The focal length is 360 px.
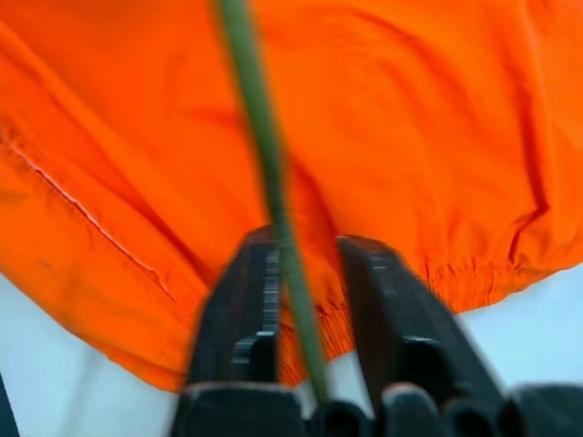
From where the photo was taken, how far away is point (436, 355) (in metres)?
0.061

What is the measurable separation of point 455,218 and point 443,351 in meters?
0.100

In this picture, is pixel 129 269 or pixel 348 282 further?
pixel 129 269

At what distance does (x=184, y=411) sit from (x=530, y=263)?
159 millimetres

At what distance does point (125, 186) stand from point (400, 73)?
11.9 cm

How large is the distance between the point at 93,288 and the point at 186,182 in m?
0.053

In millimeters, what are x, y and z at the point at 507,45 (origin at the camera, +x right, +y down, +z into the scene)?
(95, -75, 153)

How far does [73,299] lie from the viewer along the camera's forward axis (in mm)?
133

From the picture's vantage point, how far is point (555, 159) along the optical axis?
0.509 ft

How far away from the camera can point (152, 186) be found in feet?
0.445

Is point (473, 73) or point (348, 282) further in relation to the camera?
point (473, 73)

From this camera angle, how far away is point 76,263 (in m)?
0.134

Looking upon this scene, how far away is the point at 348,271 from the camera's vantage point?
0.088m

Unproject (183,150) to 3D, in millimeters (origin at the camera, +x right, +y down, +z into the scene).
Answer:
(-39, -26, 137)

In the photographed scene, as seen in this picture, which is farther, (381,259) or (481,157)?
(481,157)

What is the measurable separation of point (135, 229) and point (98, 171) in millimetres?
26

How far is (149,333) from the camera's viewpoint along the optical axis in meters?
0.135

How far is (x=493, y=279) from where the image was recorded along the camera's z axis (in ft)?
0.501

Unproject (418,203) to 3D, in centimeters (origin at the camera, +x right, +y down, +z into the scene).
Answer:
(5.3, -0.6, 14.4)

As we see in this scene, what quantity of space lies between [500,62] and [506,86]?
0.011 metres

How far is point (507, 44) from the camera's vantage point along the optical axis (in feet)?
0.501
